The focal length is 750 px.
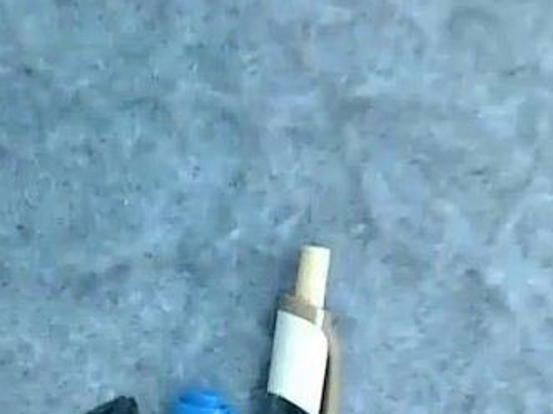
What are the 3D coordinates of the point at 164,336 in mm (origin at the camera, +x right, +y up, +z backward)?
(-22, -26, -149)

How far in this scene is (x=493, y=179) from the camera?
16.1cm

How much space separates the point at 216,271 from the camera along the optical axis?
152mm

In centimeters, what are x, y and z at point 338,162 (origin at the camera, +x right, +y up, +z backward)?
(1.2, 0.9, -15.7)

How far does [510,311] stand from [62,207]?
94 mm

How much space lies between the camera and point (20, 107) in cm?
14.9

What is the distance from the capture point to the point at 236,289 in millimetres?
152

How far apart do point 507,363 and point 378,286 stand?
3.1 cm

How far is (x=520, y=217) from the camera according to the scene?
161mm

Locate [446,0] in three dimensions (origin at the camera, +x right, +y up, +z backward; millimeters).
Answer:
(34, 41, -162)

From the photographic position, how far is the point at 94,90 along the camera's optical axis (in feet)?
0.49

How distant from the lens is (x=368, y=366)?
0.15 metres

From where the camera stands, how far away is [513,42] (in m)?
0.16

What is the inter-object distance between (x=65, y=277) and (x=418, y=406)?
7.6 cm

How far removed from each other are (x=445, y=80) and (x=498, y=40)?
0.01 m

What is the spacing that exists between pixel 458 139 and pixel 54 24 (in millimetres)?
85

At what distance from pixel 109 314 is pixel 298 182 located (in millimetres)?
47

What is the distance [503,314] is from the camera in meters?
0.16
